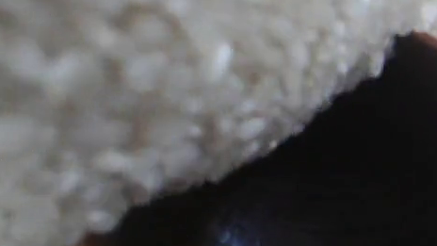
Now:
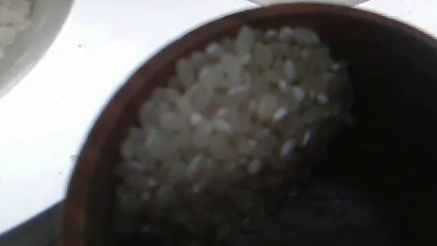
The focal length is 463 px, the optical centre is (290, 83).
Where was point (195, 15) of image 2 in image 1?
out of view
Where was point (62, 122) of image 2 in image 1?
out of view
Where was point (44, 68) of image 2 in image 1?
out of view
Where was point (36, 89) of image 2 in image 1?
out of view
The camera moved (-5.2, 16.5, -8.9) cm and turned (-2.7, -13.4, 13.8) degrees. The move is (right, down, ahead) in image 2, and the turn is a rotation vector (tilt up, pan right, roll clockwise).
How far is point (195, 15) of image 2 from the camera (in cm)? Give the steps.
In image 1: out of view, so can't triangulate
Depth by eye ≈ 22.5 cm
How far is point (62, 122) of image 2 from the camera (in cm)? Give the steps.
In image 1: out of view, so can't triangulate
Depth by eye ≈ 21.6 cm
